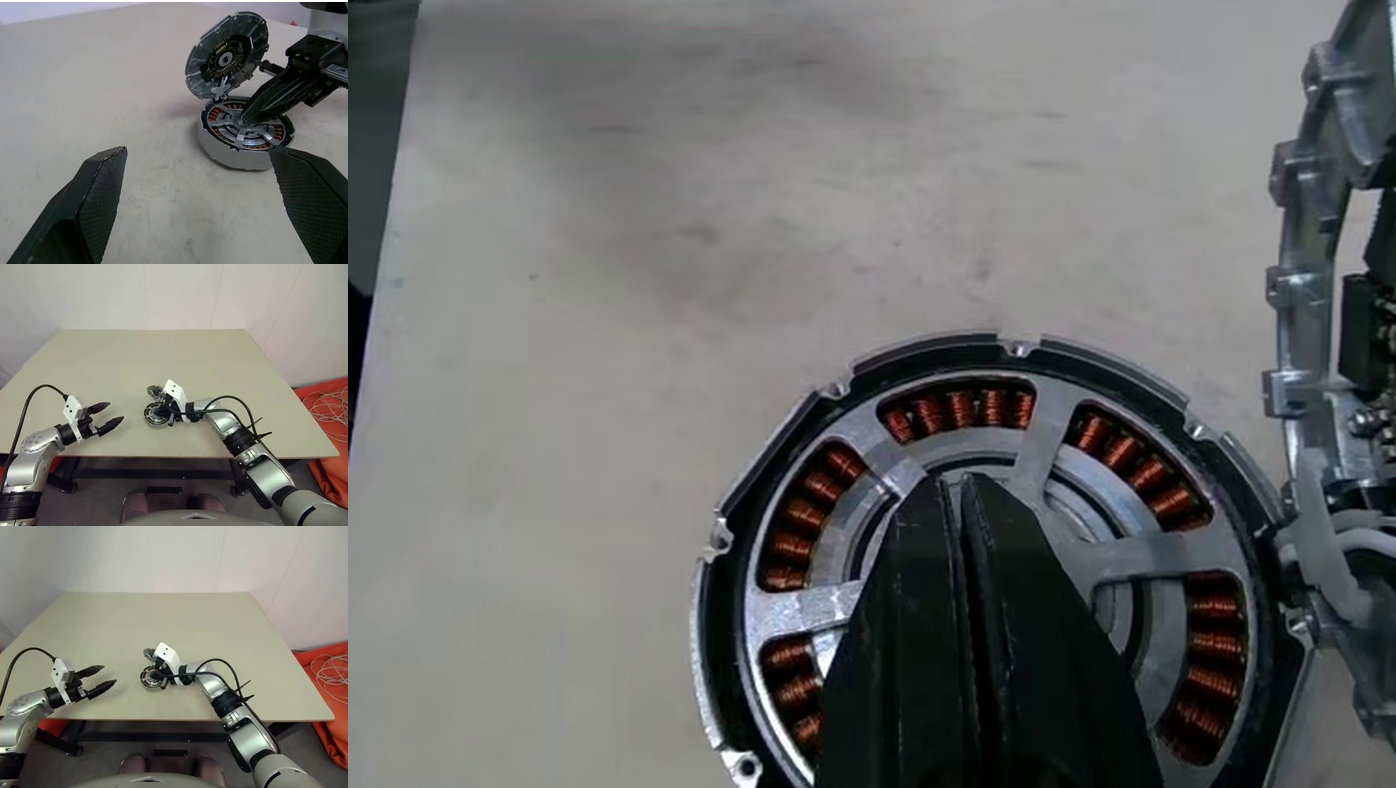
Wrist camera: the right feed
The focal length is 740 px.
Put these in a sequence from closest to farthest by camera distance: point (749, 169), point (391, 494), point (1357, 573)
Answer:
1. point (1357, 573)
2. point (391, 494)
3. point (749, 169)

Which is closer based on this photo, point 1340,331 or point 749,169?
point 1340,331

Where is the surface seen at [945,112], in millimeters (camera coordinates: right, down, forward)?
(19, -74, 193)

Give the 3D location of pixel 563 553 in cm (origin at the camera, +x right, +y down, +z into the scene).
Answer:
(-5.4, 2.8, 12.9)

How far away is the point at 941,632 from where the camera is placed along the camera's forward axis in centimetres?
6.9

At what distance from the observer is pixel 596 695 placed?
0.115 m

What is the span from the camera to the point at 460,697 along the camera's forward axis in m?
0.116

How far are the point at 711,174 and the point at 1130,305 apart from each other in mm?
105

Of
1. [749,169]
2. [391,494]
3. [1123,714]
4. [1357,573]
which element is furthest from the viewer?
[749,169]

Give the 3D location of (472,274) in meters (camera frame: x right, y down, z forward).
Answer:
(-0.093, -0.028, 0.169)

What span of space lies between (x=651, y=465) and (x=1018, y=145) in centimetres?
11.8

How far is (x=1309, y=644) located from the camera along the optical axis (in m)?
0.093

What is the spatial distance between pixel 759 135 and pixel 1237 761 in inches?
6.62

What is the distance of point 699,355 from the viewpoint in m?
0.153

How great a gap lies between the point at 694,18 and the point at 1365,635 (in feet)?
0.750

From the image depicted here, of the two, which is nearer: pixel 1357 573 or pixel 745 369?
pixel 1357 573

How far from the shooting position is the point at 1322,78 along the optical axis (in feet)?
0.274

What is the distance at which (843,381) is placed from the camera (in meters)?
0.110

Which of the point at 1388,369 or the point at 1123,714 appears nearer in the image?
the point at 1123,714

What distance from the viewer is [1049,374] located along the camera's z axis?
0.109 m

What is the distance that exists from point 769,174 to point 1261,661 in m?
0.146

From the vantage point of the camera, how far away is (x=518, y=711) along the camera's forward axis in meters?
0.114

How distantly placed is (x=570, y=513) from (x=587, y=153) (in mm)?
103
